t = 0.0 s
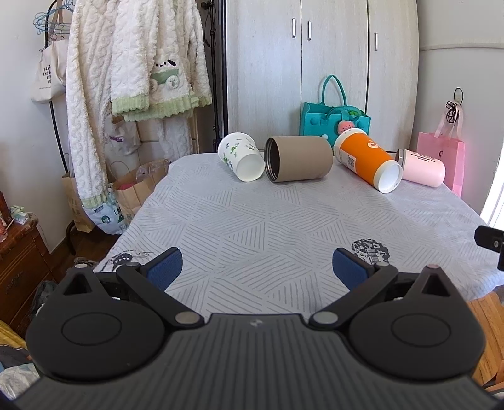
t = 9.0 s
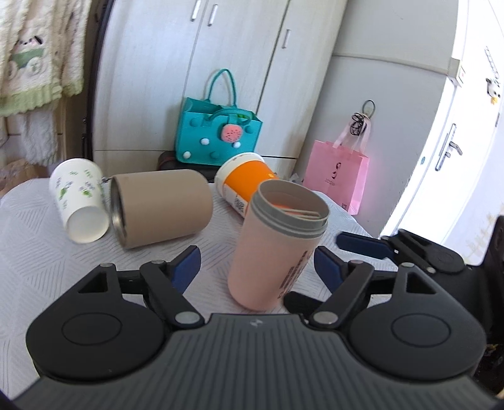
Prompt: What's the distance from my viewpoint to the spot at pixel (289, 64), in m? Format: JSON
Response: {"result_m": 0.962}

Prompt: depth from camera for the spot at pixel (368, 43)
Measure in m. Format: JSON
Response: {"result_m": 0.848}

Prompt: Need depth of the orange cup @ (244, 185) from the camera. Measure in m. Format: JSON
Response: {"result_m": 0.300}

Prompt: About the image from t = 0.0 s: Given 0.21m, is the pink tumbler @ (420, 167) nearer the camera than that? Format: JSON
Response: {"result": false}

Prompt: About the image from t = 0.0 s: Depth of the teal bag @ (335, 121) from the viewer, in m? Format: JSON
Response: {"result_m": 0.857}

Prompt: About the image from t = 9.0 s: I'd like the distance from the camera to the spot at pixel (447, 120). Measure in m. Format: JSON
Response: {"result_m": 0.635}

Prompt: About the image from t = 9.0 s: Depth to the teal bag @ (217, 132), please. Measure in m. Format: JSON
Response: {"result_m": 0.776}

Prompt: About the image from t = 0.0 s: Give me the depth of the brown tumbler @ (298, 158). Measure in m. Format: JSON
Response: {"result_m": 0.356}

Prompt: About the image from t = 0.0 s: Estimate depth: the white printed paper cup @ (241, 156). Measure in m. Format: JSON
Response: {"result_m": 0.370}

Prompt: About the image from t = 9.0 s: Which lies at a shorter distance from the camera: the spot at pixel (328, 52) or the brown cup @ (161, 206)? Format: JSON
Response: {"result": "brown cup @ (161, 206)"}

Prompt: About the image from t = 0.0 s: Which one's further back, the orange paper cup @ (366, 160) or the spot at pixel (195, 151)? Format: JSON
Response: {"result": "spot at pixel (195, 151)"}

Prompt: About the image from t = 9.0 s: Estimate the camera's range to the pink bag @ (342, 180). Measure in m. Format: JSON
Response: {"result_m": 0.933}

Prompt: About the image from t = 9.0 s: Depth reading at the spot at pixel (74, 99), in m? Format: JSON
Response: {"result_m": 0.738}

